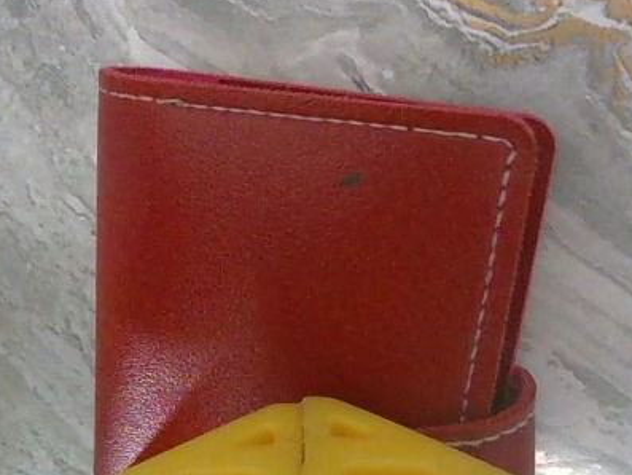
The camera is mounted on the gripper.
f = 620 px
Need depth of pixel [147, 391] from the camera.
11.2 centimetres
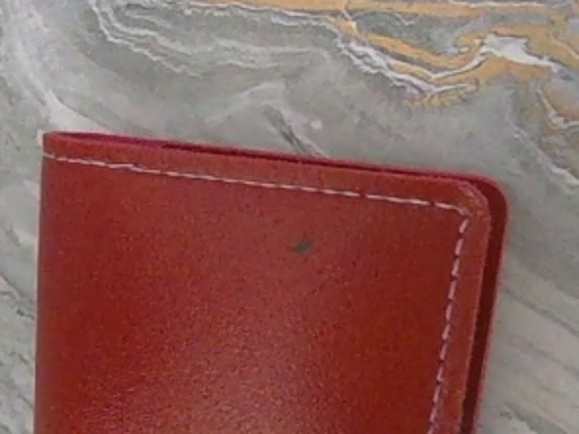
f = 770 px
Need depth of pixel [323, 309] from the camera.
10.9 centimetres
